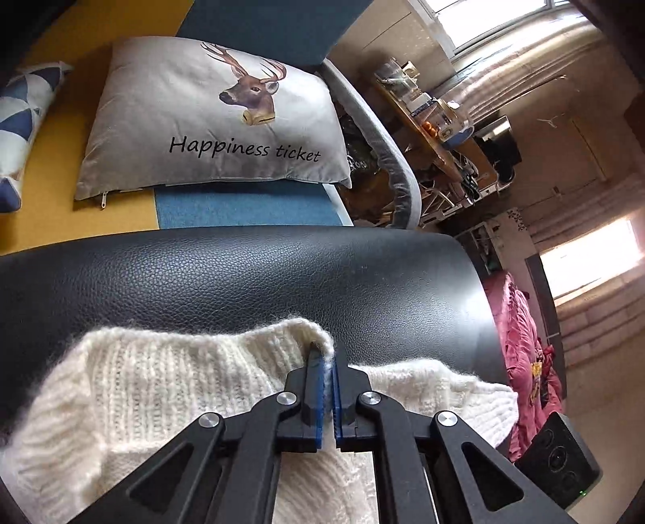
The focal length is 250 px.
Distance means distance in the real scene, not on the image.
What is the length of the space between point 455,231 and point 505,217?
588 mm

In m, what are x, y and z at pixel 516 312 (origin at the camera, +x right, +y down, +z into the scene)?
(1.200, 0.189, 1.174)

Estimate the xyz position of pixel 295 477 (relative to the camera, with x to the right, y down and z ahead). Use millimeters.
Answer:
(-11, 84, 81)

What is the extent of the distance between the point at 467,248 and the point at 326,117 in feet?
7.32

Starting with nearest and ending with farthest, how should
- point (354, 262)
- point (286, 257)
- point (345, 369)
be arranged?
point (345, 369) < point (286, 257) < point (354, 262)

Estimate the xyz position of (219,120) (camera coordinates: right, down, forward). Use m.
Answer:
(-0.143, -0.225, 0.270)

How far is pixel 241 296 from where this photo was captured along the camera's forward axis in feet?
0.39

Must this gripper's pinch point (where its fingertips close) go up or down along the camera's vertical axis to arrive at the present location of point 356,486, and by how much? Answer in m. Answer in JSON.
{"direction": "down", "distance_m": 0.075}

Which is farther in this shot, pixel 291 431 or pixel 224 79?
pixel 224 79

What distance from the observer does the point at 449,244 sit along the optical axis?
41.1cm

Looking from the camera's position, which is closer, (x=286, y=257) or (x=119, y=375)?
(x=119, y=375)

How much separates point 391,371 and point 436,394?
0.207ft

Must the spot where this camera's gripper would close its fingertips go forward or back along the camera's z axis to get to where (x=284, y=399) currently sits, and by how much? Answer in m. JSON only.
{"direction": "back", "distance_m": 0.056}

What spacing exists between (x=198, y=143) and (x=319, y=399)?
1.120 feet

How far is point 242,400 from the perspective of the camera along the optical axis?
0.09 m

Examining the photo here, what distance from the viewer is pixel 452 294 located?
0.31 meters

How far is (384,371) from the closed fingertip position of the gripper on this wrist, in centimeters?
4.3

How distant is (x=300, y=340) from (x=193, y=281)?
0.189ft

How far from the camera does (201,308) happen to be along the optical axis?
0.10m

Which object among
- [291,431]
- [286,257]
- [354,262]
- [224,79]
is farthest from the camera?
[224,79]

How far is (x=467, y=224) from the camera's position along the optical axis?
7.092 feet

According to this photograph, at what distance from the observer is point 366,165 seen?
0.91 m

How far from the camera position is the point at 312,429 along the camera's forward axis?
65mm

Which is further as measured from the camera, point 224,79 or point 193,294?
point 224,79

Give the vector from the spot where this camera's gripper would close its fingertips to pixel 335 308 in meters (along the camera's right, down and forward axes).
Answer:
(0.009, -0.018, 0.024)

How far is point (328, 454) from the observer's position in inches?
3.71

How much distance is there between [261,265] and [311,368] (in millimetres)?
65
